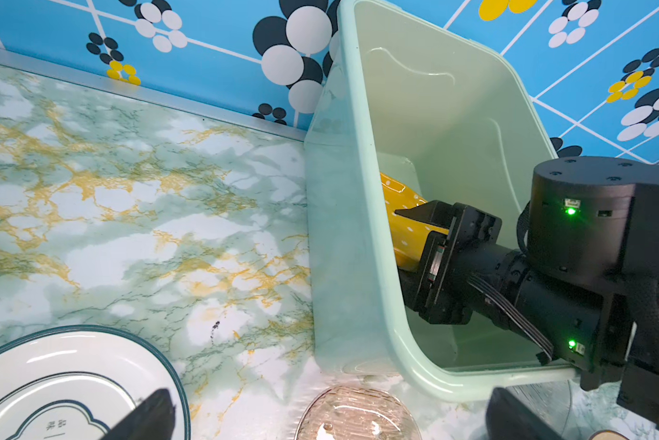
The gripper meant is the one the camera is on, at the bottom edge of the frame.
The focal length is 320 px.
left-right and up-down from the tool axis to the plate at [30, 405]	left: 0.23 m; down: 0.14 m
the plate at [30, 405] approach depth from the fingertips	0.10 m
